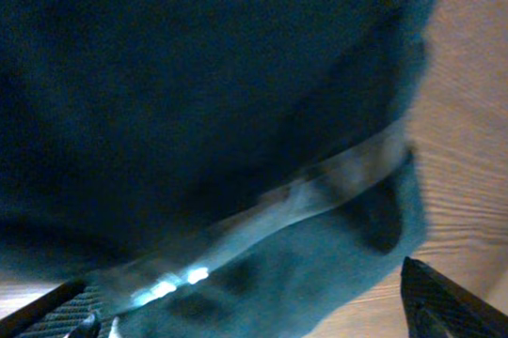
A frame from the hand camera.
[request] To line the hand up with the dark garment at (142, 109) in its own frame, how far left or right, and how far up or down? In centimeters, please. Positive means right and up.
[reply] (-2.7, 5.1)
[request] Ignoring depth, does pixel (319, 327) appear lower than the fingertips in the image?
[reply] yes
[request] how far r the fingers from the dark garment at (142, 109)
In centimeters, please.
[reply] 5.9
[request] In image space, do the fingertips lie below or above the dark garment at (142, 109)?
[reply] below
